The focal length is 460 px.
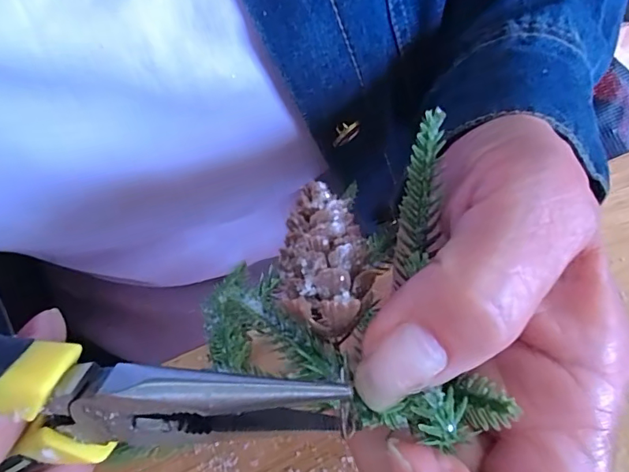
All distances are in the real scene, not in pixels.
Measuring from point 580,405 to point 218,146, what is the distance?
0.150 m

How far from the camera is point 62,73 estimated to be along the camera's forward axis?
15.7cm

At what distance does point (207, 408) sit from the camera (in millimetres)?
98

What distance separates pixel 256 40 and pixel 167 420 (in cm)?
12.3

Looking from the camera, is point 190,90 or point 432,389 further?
point 190,90

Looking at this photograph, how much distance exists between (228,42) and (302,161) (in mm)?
60

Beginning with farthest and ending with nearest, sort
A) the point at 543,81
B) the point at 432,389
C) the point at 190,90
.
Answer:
the point at 190,90 → the point at 543,81 → the point at 432,389

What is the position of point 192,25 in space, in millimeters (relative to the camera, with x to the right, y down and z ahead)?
(-42, -72, 158)

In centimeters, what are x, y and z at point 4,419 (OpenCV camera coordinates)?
(-7.5, 4.4, 11.1)

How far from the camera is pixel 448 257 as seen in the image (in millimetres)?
90

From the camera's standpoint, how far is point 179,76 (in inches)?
6.48

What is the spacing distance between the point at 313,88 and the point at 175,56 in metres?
0.050

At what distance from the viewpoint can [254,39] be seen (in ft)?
0.522

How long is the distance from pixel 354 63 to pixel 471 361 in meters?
0.123

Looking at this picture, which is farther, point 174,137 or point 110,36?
point 174,137

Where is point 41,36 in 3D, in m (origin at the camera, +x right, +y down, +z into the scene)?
(-0.089, -0.065, 0.150)

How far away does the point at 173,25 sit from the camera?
158mm

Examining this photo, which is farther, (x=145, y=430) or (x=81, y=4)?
(x=81, y=4)

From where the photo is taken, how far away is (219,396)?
98 mm

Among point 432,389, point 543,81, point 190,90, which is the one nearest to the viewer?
point 432,389

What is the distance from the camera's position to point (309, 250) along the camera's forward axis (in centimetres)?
10.1

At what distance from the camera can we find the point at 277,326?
11.8 centimetres

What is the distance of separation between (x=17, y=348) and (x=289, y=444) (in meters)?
0.109
